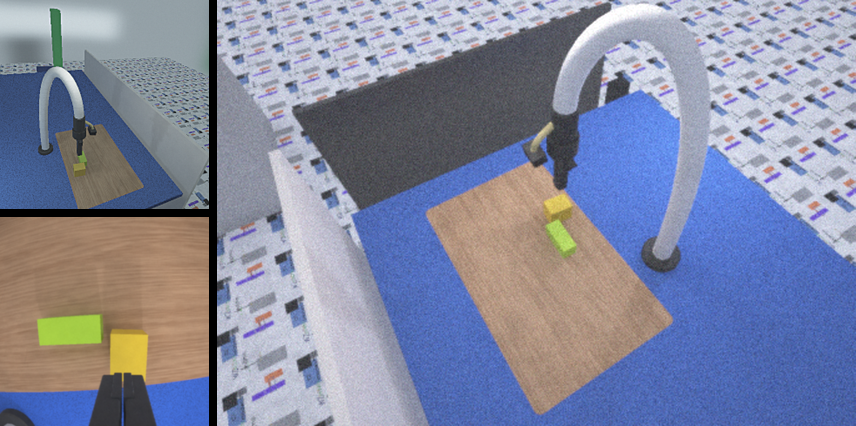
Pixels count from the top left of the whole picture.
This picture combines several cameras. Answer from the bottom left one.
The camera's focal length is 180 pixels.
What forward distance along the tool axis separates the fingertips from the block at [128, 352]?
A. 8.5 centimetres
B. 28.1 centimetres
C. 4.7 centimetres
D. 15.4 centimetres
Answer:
A
